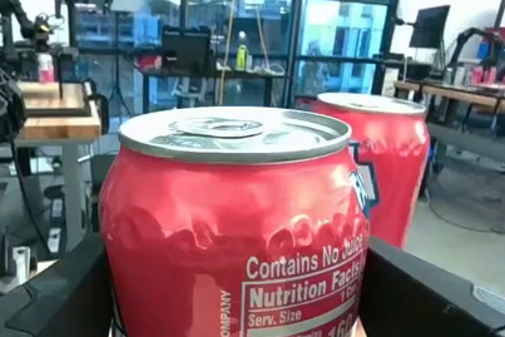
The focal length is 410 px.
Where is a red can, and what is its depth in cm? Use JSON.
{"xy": [234, 208], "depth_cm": 7.2}
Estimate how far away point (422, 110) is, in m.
0.198
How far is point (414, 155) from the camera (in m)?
0.194
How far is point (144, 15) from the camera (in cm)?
456.6
